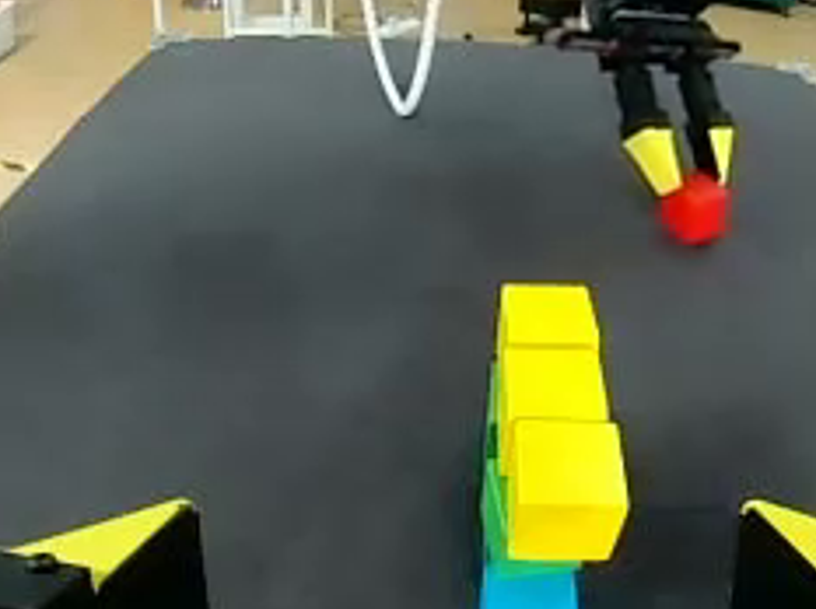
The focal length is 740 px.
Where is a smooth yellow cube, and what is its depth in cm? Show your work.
Location: (548, 316)
Opposite edges: (502, 318), (593, 318)
Size in pixels = 593 − 502 = 91 px
Actual size ≈ 3.1 cm
Depth = focal length × actual size ÷ size in pixels = 740 × 3.1 ÷ 91 = 25.2 cm
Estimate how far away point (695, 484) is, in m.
0.30
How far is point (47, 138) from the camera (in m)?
2.08
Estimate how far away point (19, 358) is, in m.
0.33
